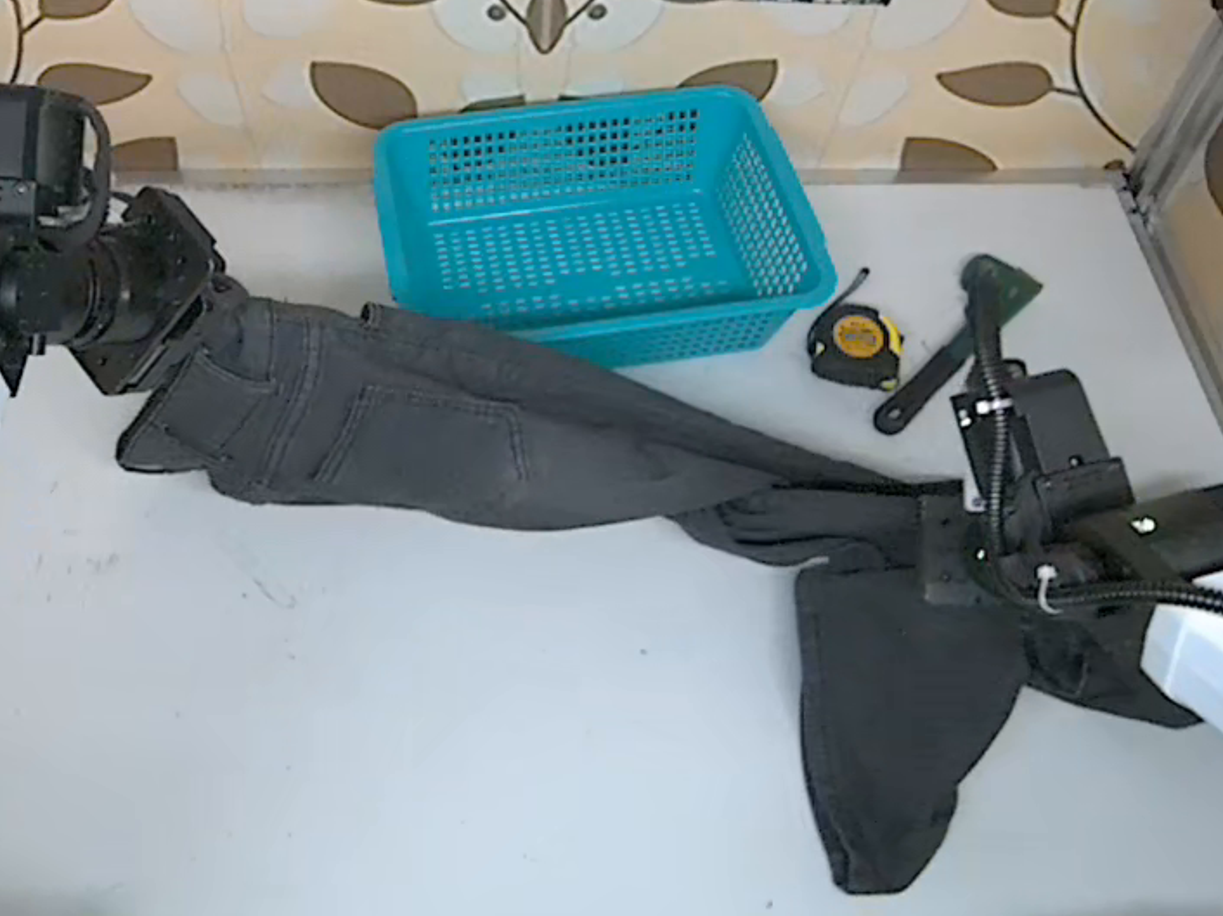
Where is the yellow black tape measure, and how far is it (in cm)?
(854, 343), 106.6 cm
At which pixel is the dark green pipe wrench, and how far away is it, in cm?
(1000, 286), 112.9 cm
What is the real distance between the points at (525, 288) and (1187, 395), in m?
0.568
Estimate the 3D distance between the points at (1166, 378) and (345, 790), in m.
0.766
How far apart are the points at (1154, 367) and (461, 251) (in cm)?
60.9
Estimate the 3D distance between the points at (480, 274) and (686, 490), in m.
0.347
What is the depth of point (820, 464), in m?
0.952
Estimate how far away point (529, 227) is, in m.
1.197
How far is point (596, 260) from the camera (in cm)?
117.0
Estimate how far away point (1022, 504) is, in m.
0.648
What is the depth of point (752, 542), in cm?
88.4
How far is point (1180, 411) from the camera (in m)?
1.076
